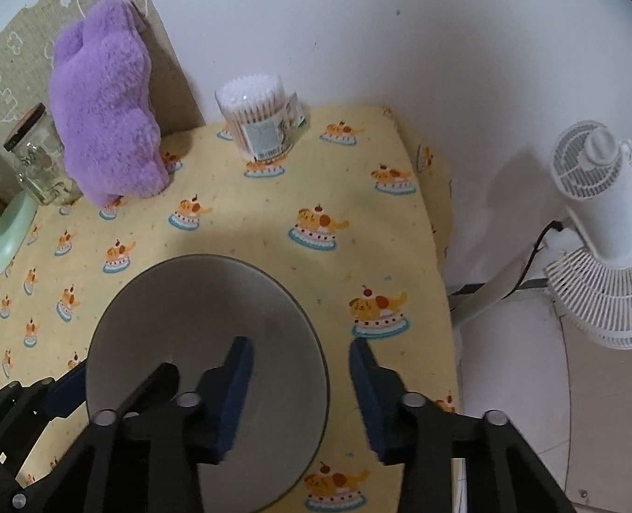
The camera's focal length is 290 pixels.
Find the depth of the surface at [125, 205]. 0.254 metres
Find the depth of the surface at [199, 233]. 0.222 metres
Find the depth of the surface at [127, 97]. 0.180 metres
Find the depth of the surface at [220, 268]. 0.129 metres
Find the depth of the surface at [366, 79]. 0.265 metres
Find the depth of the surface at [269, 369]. 0.117 metres
